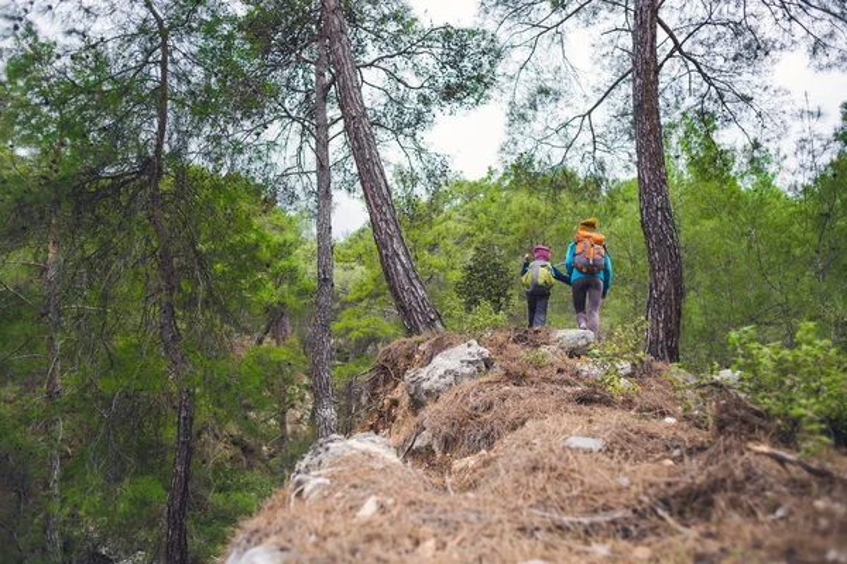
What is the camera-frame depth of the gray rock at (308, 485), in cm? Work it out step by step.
Edge pixels: (292, 484), (329, 484)
Actual size parallel to the image plane ~ 16.5 cm
Size in pixels = 329 - 292 = 37 px
Focal length ~ 530 px
Depth = focal length * actual size / size in pixels = 530 * 16.5 / 37 = 236.4 cm
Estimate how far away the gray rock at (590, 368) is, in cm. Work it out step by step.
Edge pixels: (576, 367), (605, 369)
Actual size parallel to the image plane ~ 23.8 cm
Size in pixels = sqrt((605 - 576)**2 + (369 - 367)**2) = 29 px
Depth = focal length * actual size / size in pixels = 530 * 23.8 / 29 = 435.0 cm
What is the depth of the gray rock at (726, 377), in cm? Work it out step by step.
Edge pixels: (713, 375), (739, 378)
Actual size parallel to the image plane ~ 17.5 cm
Size in pixels = sqrt((739 - 713)**2 + (378 - 375)**2) = 26 px
Depth = focal length * actual size / size in pixels = 530 * 17.5 / 26 = 356.7 cm
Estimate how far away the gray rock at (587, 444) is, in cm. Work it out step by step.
Edge pixels: (564, 441), (605, 446)
Actual size parallel to the image plane ~ 20.0 cm
Size in pixels = sqrt((605 - 564)**2 + (446 - 441)**2) = 41 px
Depth = focal length * actual size / size in pixels = 530 * 20.0 / 41 = 258.5 cm
